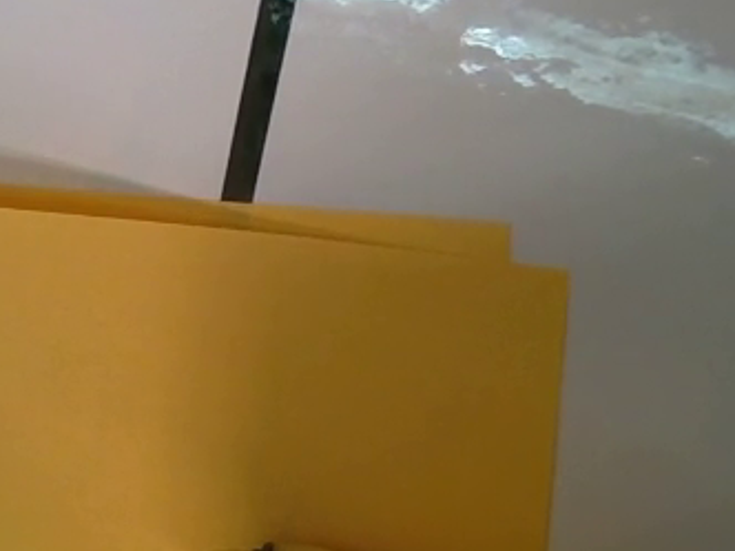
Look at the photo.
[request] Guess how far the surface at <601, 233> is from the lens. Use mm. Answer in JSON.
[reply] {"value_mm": 70}
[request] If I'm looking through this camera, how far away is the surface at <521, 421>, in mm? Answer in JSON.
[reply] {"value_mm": 76}
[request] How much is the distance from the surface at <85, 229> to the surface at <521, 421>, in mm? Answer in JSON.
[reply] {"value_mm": 51}
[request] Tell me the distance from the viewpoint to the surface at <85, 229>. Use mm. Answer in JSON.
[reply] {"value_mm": 94}
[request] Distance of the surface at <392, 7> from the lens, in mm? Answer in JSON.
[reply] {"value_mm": 74}
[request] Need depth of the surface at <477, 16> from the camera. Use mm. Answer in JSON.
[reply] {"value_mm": 71}
